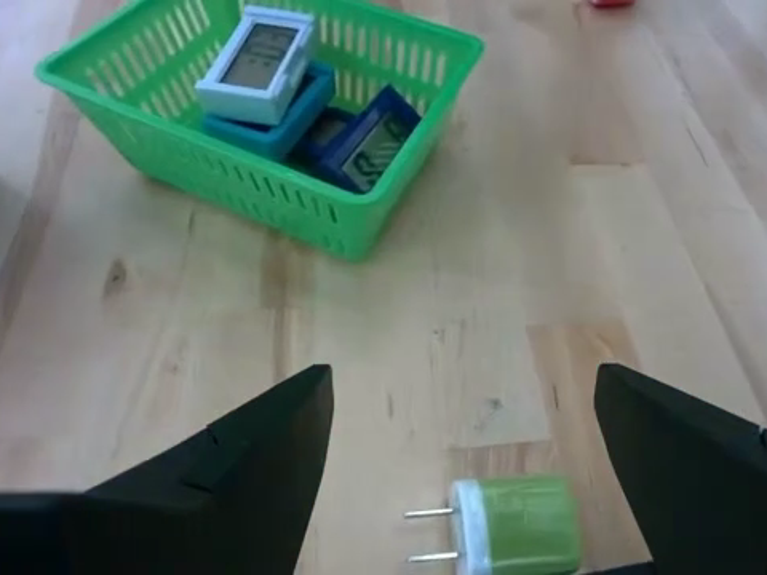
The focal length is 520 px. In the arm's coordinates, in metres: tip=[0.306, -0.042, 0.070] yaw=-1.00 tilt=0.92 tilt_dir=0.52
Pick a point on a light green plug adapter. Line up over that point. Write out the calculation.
Light green plug adapter: pixel (515, 511)
Where the gripper would land: (436, 476)
Gap right in the image ≈ 0.020 m
Gap up in the image ≈ -0.017 m
Image right, in the arm's axes = (cos(yaw), sin(yaw)) = (cos(-1.00), sin(-1.00)) = (0.540, -0.841)
Image up, in the arm's axes = (-sin(yaw), cos(yaw)) = (0.841, 0.540)
Move = gap right * image right + gap up * image up = 0.020 * (0.540, -0.841) + (-0.017) * (0.841, 0.540) = (-0.003, -0.026) m
New position = tip + move = (0.306, -0.042) + (-0.003, -0.026) = (0.303, -0.068) m
Distance to move = sqrt((-0.003)^2 + (-0.026)^2) = 0.026 m
Lined up before moving (within 0.02 m)? 0.026 >= 0.02, so no
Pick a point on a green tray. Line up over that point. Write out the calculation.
Green tray: pixel (127, 72)
Where the gripper would land: (436, 476)
Gap right in the image ≈ -0.140 m
Gap up in the image ≈ 0.162 m
Image right, in the arm's axes = (cos(yaw), sin(yaw)) = (cos(-1.00), sin(-1.00)) = (0.540, -0.841)
Image up, in the arm's axes = (-sin(yaw), cos(yaw)) = (0.841, 0.540)
Move = gap right * image right + gap up * image up = -0.140 * (0.540, -0.841) + 0.162 * (0.841, 0.540) = (0.061, 0.205) m
New position = tip + move = (0.306, -0.042) + (0.061, 0.205) = (0.367, 0.163) m
Distance to move = sqrt(0.061^2 + 0.205^2) = 0.214 m
Lined up before moving (within 0.02 m)? 0.214 >= 0.02, so no
